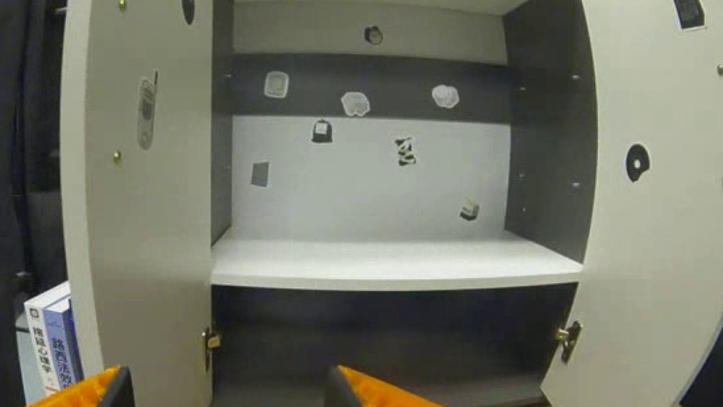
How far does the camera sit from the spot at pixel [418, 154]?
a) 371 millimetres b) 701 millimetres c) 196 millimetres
b
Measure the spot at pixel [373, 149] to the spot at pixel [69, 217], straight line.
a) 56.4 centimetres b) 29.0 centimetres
a
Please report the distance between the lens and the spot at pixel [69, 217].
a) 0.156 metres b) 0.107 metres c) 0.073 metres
a
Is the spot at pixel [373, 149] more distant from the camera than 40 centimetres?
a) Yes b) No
a
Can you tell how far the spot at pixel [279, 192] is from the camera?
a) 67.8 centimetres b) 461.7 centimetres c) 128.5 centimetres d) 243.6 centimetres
a
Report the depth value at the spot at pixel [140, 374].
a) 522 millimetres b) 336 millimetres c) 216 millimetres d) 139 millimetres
c
